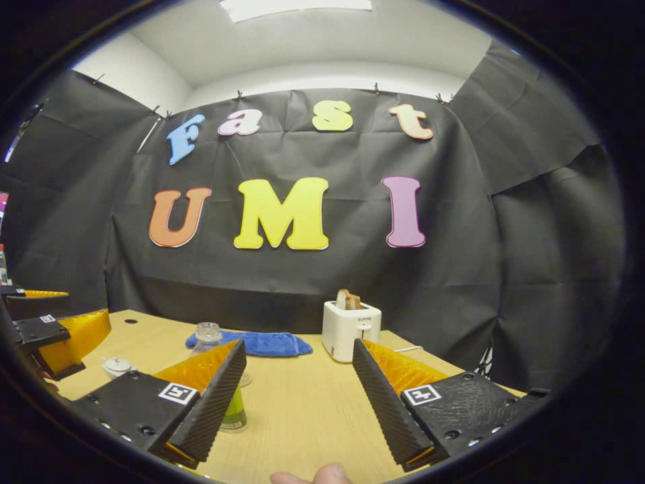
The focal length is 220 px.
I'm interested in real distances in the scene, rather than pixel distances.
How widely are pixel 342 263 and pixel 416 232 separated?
0.30 meters

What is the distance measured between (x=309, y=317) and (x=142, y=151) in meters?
1.56

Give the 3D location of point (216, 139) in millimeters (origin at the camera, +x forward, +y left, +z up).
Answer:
(938, 555, 637)

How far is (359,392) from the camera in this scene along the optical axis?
0.34 meters

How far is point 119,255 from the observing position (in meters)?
0.76

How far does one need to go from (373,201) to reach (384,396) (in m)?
0.78

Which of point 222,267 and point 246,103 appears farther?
point 246,103

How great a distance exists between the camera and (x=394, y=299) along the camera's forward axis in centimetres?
73.3

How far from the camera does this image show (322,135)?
931 mm

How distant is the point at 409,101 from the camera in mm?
968

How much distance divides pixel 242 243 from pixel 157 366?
585 mm

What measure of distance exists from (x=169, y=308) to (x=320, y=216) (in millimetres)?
790

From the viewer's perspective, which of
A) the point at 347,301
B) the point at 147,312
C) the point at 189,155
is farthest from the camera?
the point at 189,155

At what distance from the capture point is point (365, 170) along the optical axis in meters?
0.85

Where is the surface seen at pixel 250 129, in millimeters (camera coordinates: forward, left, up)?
(952, 363, 683)

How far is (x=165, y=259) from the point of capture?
75.7 cm

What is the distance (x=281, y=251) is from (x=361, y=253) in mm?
292

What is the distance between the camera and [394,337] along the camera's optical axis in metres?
0.67

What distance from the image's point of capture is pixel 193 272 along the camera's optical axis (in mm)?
748

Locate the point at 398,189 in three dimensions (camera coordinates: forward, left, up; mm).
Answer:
(775, -297, 230)

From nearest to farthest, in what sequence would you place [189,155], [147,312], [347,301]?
[347,301] → [147,312] → [189,155]

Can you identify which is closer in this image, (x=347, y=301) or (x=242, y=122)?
(x=347, y=301)

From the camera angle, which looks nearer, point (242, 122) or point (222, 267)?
point (222, 267)
